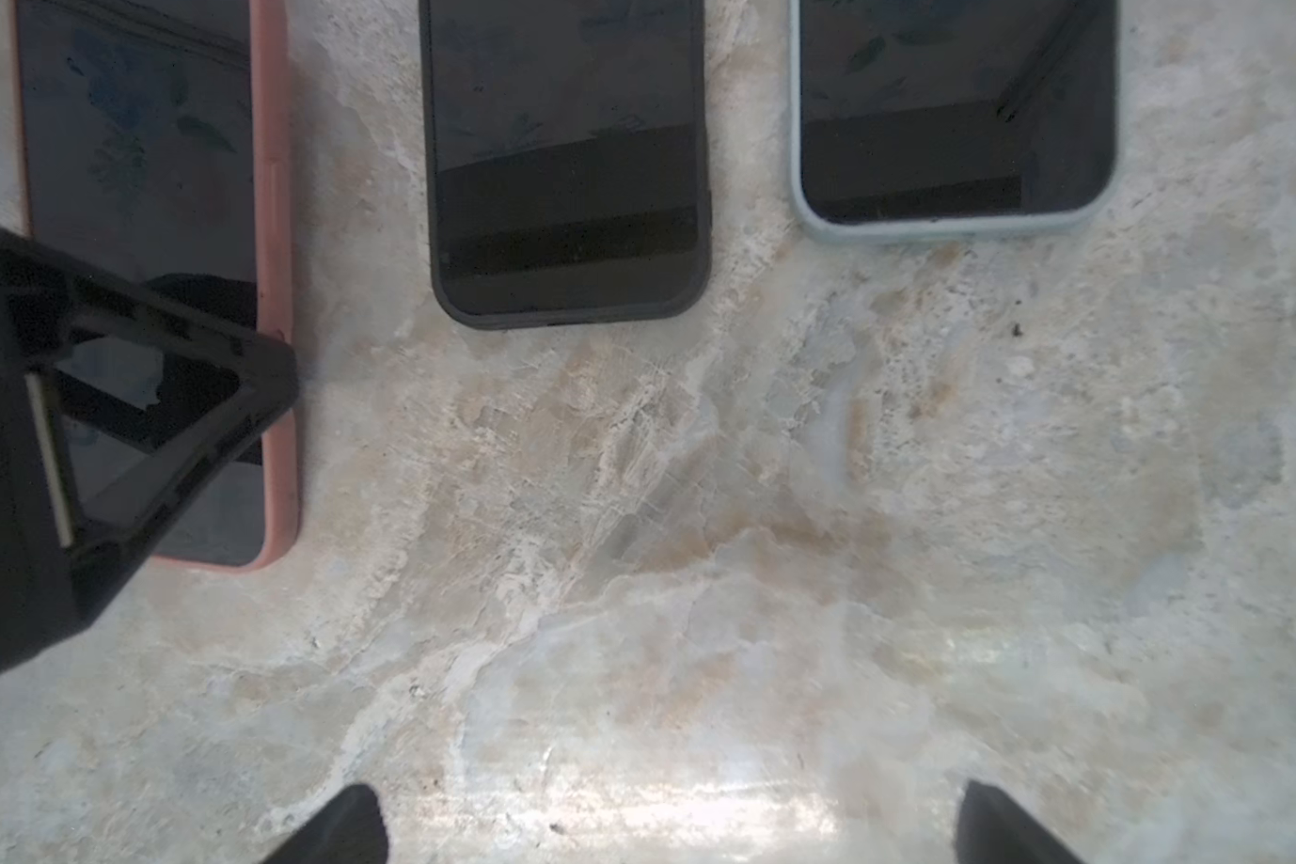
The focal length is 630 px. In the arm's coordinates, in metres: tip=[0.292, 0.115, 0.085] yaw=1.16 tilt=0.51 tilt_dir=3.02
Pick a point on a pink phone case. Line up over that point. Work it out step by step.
Pink phone case: at (270, 86)
Going straight down, the gripper lands at: (707, 671)
Offset right in the picture ≈ -0.109 m
Offset up in the picture ≈ 0.143 m
Picture right, in the arm's axes = (cos(yaw), sin(yaw)) = (cos(1.16), sin(1.16)) = (0.399, 0.917)
Picture up, in the arm's axes = (-sin(yaw), cos(yaw)) = (-0.917, 0.399)
Move = offset right · picture right + offset up · picture up = -0.109 · (0.399, 0.917) + 0.143 · (-0.917, 0.399) = (-0.175, -0.043) m
Target = tip + move = (0.292, 0.115) + (-0.175, -0.043) = (0.117, 0.072) m
Length of the move = √((-0.175)² + (-0.043)²) = 0.180 m
Lined up to begin with (within 0.02 m)? 0.180 ≥ 0.02, so no
